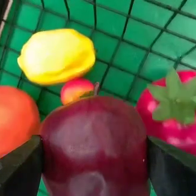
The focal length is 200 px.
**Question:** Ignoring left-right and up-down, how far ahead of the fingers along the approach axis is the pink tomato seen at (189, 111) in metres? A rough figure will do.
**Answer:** Approx. 0.02 m

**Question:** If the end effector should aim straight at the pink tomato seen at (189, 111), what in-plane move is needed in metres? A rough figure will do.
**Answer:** Right 0.06 m and up 0.01 m

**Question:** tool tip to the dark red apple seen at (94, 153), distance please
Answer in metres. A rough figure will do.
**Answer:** Approx. 0.02 m

